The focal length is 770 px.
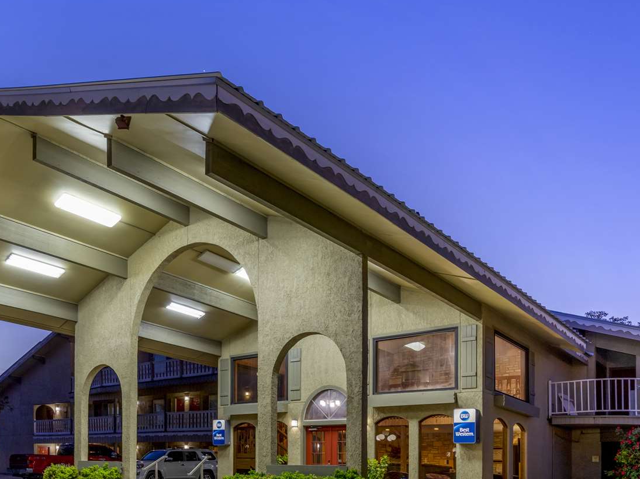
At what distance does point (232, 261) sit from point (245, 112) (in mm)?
8341

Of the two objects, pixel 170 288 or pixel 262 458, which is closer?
pixel 262 458

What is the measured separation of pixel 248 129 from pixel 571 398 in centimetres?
1480

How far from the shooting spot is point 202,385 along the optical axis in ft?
103

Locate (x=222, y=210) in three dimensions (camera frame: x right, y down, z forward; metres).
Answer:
(-1.72, -0.51, 13.62)

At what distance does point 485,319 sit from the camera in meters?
16.7

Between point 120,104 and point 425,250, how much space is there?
5513 millimetres

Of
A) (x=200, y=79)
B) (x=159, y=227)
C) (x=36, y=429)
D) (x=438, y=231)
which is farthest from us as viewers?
(x=36, y=429)

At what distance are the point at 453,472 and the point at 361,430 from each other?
589 cm

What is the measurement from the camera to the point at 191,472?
811 inches

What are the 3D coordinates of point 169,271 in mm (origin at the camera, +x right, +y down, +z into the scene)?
(-3525, 751, 17968)

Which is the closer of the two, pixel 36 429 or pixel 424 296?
pixel 424 296

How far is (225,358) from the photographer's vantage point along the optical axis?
2252cm

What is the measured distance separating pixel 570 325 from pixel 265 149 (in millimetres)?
13190

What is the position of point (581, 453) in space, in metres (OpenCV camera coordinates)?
(6.81, 5.58, 20.39)

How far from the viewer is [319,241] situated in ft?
43.3

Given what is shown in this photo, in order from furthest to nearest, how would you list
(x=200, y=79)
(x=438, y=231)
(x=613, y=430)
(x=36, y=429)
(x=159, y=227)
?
(x=36, y=429)
(x=613, y=430)
(x=159, y=227)
(x=438, y=231)
(x=200, y=79)

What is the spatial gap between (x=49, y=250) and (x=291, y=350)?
24.1 feet

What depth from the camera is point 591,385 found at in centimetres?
2043

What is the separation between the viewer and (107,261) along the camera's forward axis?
16741 millimetres

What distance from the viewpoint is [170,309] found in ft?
65.6

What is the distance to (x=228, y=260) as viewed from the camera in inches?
685
